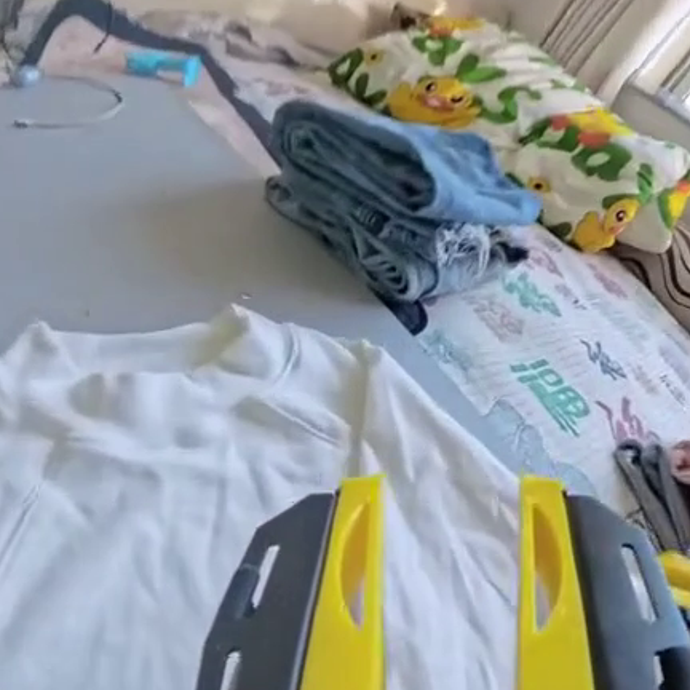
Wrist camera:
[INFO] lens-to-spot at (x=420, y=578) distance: 22.3cm
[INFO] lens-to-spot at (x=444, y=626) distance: 20.2cm
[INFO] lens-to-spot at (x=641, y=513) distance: 35.5cm
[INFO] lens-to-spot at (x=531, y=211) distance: 51.2cm
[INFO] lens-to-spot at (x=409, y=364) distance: 38.2cm
